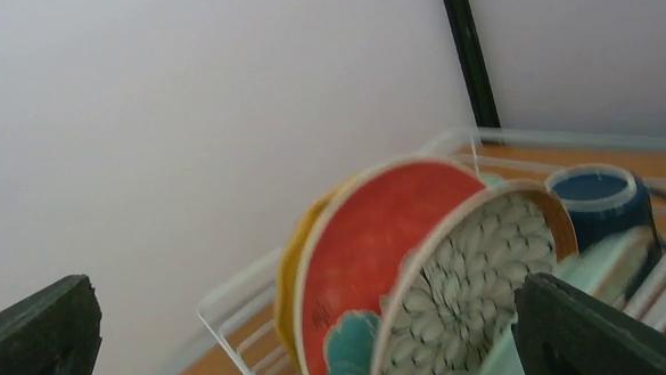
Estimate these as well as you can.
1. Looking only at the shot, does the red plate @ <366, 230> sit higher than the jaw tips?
yes
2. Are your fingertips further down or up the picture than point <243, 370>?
up
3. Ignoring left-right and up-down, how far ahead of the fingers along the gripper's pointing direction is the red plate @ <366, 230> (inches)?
approx. 7.8 inches
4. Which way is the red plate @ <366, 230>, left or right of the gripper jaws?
right
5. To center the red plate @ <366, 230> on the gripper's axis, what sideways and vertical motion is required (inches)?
right 1.8 inches and down 4.9 inches
